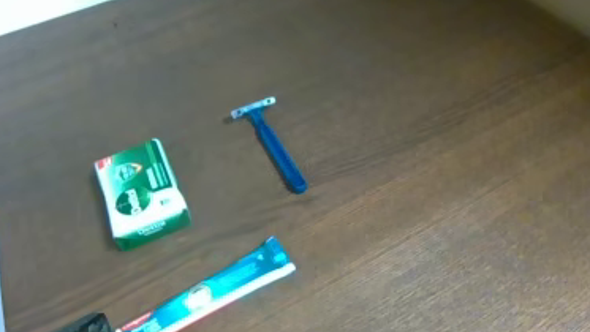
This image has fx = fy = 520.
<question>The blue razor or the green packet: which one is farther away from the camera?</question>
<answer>the blue razor</answer>
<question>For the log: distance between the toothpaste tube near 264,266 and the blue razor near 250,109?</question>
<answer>approx. 17.6 cm</answer>
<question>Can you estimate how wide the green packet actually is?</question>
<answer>approx. 5.6 cm</answer>
